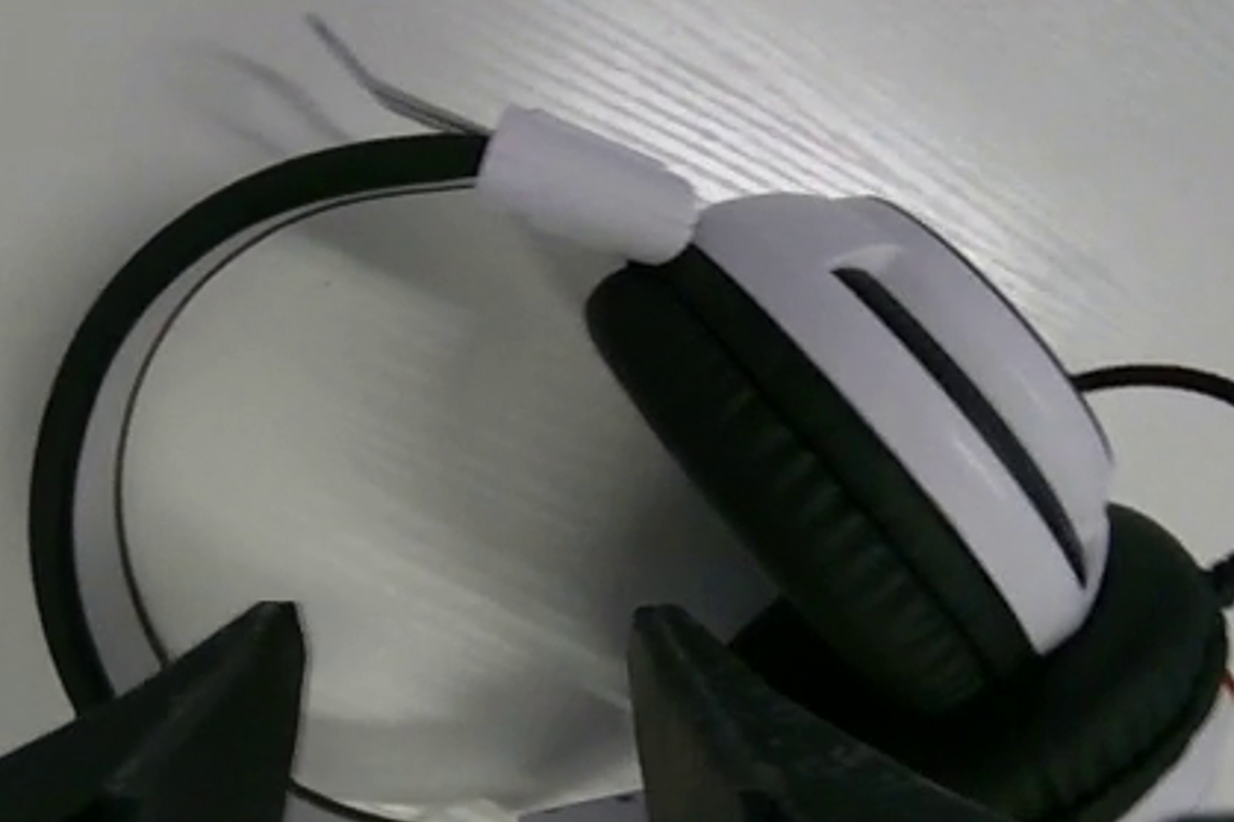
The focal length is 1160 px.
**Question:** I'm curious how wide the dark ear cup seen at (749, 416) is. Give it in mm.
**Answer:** about 25 mm

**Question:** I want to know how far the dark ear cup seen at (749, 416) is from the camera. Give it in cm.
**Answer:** about 16.6 cm

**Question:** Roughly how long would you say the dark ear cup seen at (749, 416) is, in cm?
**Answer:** about 8.3 cm

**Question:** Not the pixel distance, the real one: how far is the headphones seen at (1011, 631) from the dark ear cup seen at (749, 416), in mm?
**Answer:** about 51 mm

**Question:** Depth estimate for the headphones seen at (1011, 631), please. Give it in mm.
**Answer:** about 170 mm

